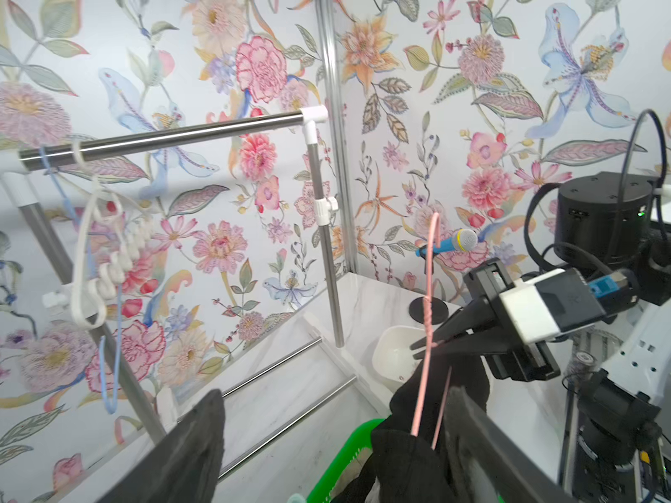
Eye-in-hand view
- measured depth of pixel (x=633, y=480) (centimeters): 44.4
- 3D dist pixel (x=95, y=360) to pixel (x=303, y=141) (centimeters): 73.8
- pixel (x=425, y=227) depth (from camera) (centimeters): 91.1
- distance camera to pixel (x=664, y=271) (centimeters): 24.9
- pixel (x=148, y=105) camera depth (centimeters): 57.6
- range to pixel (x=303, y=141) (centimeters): 90.0
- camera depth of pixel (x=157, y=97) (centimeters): 58.7
